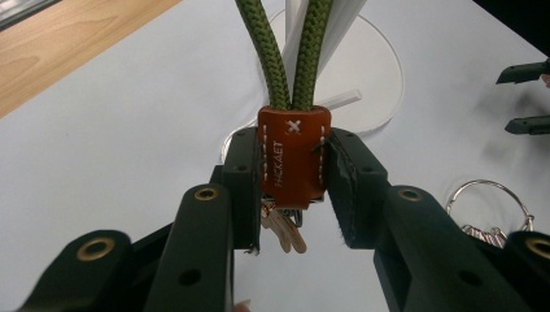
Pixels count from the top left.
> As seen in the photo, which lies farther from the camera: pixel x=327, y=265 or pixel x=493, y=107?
pixel x=493, y=107
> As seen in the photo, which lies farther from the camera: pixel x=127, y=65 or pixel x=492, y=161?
pixel x=492, y=161
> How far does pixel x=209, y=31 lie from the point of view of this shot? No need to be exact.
294 mm
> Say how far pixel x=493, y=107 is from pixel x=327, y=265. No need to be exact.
311 mm
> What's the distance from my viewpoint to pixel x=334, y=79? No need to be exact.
297 mm
